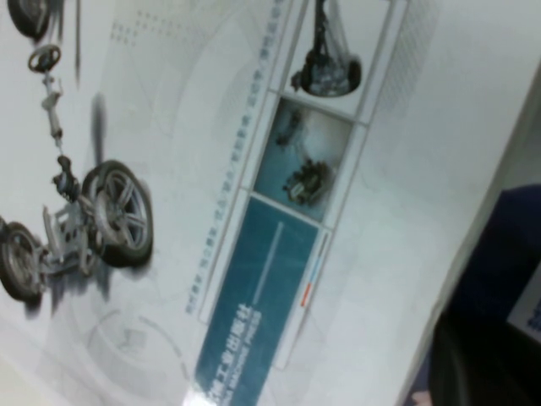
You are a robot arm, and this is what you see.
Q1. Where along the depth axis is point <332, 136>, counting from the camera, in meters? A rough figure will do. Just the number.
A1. 0.13

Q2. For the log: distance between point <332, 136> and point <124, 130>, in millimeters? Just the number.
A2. 69

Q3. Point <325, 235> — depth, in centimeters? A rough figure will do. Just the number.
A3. 13

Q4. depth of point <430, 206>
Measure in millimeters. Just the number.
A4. 121

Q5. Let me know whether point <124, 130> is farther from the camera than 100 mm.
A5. yep

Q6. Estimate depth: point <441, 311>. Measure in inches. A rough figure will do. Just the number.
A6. 5

